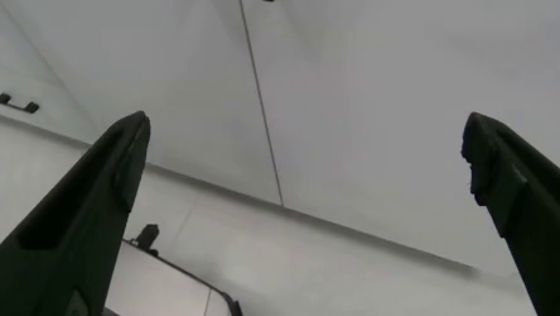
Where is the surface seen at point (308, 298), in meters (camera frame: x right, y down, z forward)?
(0.051, 0.257, 0.767)

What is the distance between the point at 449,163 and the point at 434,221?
0.163 metres

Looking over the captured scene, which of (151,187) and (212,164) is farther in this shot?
(151,187)

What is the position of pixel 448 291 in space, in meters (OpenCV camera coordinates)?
(0.300, 0.238, 0.746)

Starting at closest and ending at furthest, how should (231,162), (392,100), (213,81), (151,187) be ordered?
(392,100), (213,81), (231,162), (151,187)

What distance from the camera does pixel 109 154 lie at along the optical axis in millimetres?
103

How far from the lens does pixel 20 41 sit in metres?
0.654

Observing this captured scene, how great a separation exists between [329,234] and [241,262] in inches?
7.13

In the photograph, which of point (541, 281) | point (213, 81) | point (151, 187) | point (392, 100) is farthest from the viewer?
point (151, 187)

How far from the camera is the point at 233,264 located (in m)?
0.813

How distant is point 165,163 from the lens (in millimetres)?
847

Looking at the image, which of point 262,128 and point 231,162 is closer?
point 262,128

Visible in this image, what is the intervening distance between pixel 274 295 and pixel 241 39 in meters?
0.513

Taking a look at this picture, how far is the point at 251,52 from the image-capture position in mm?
445

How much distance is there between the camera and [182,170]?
0.836 meters

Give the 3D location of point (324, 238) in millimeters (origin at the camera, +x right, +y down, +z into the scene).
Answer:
(86, 158, 820)

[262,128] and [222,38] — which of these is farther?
[262,128]

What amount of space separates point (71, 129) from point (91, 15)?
45.7 cm

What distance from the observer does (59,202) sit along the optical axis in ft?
0.284

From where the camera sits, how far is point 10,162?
1.011 metres

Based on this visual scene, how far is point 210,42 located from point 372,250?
0.525m

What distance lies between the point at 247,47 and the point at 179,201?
53.7 cm

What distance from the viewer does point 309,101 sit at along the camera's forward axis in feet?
1.567
